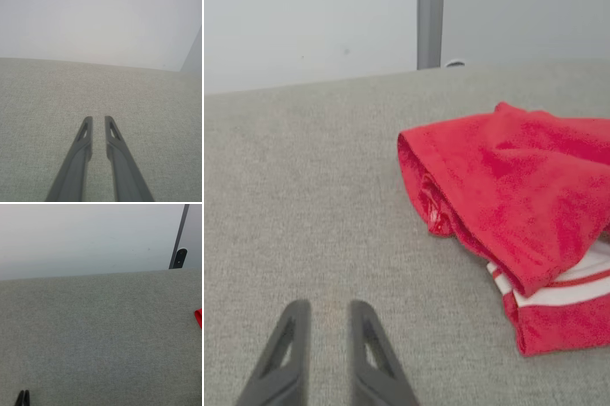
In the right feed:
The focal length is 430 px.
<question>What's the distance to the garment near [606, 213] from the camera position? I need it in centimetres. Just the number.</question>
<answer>22.0</answer>
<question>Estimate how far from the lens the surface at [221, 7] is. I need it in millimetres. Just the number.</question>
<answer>578</answer>
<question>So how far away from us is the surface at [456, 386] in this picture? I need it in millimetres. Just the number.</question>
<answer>208</answer>
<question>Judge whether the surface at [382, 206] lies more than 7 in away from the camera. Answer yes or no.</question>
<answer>Yes.</answer>
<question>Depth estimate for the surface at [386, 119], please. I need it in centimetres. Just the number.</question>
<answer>37.8</answer>
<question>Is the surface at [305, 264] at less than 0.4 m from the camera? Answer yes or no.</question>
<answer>Yes.</answer>
